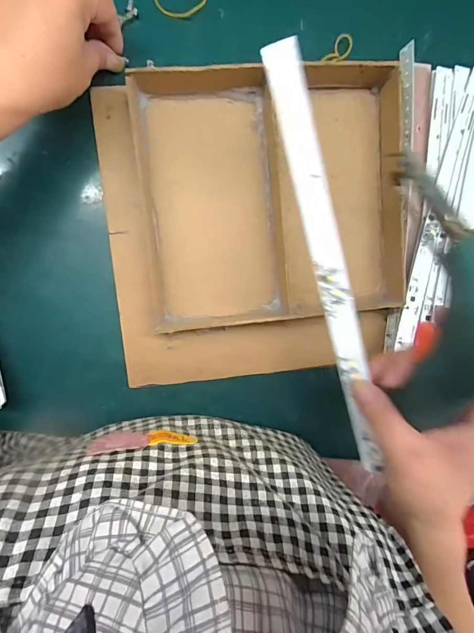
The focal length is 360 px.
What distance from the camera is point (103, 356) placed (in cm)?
32.3

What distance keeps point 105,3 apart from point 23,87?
0.294 feet

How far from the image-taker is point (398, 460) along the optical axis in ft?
0.73

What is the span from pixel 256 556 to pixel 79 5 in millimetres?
340

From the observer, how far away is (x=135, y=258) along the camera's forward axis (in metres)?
0.32

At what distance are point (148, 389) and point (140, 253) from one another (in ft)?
0.40

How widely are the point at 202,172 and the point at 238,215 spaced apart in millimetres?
49

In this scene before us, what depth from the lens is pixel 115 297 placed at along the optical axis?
319mm

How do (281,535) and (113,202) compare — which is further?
(113,202)

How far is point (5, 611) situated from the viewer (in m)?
0.14

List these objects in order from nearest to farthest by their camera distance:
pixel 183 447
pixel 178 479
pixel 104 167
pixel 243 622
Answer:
pixel 243 622 < pixel 178 479 < pixel 183 447 < pixel 104 167

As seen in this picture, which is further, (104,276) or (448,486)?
(104,276)

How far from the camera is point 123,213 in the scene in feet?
1.03

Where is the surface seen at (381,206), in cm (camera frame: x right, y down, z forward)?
(13.4, -10.2, 33.3)

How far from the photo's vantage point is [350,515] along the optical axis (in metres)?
0.24

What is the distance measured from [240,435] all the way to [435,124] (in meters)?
0.33

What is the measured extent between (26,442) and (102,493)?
0.18 metres

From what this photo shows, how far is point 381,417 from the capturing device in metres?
0.23

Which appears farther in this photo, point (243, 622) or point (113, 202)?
point (113, 202)

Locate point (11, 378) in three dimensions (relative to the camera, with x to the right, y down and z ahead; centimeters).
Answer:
(-19.3, 5.3, 30.8)

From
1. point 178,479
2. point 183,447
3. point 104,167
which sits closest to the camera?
point 178,479

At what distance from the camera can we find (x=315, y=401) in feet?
1.11

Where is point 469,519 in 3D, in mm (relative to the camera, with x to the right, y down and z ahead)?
(485, 424, 750)
